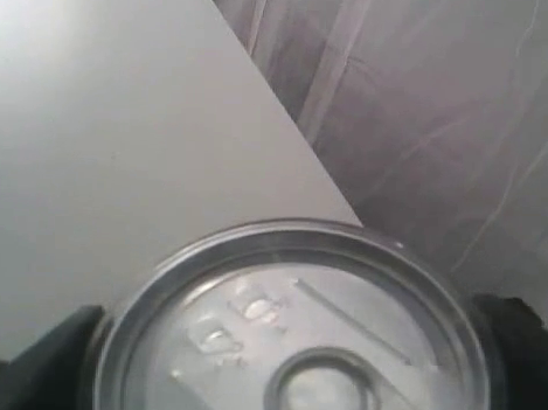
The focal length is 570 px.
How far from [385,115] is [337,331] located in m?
0.690

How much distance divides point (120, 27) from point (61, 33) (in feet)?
0.278

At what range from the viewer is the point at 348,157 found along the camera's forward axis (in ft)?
2.728

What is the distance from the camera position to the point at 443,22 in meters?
0.652

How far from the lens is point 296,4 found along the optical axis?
87.4cm

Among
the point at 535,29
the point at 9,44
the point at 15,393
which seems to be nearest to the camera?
the point at 15,393

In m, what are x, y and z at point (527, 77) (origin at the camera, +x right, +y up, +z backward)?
(0.256, 0.129, -0.580)

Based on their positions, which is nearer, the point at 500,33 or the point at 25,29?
the point at 500,33

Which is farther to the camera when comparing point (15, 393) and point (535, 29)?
point (535, 29)

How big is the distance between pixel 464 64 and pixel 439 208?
17.5 centimetres

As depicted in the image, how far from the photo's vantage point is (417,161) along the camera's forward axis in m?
0.722

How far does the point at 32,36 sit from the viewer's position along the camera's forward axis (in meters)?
0.717

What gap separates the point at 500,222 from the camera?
2.087ft

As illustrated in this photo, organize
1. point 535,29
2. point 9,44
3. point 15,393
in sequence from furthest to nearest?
point 9,44 > point 535,29 > point 15,393

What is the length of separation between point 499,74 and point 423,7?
0.428 ft

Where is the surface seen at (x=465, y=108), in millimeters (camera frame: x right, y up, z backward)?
(217, 110, -649)

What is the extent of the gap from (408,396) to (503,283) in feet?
2.029

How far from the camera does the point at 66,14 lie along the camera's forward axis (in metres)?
0.772

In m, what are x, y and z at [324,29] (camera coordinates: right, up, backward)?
(0.073, 0.255, -0.829)

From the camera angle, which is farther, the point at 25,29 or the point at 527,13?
the point at 25,29

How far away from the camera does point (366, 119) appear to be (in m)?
0.787

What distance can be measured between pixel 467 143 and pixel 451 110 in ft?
0.141

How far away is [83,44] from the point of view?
0.739 metres
